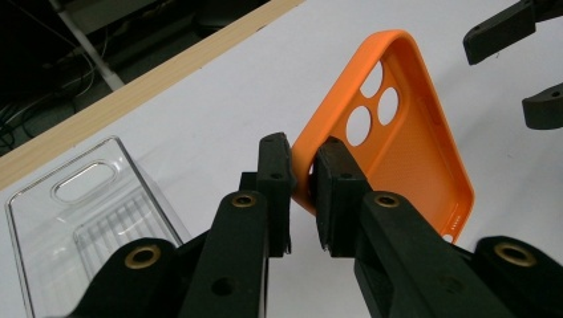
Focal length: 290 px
> please estimate depth for the surface at [112, 77]
Roughly is fine.
About 1495 mm.
> please estimate depth for the surface at [514, 139]
Roughly is fine.
About 286 mm.
> What distance is there between the surface at [57, 253] and the surface at [207, 84]? Roughly is fine.
About 261 mm.
> Please report the distance between the lens and the surface at [353, 31]. Roughly is fine.
About 427 mm.
> How far from the camera would you say the surface at [57, 253] is? Roughly is fine.
About 280 mm.
> Okay, how far behind the surface at [304, 245] does the surface at [141, 66] sit? Roughly is fine.
About 1318 mm.
> Taking depth into account, what's the distance between the surface at [112, 77] and the surface at [141, 66]? Roughly is fine.
About 160 mm.
> How distant is the surface at [304, 245] from the surface at [353, 31]? Roughly is fine.
About 331 mm.
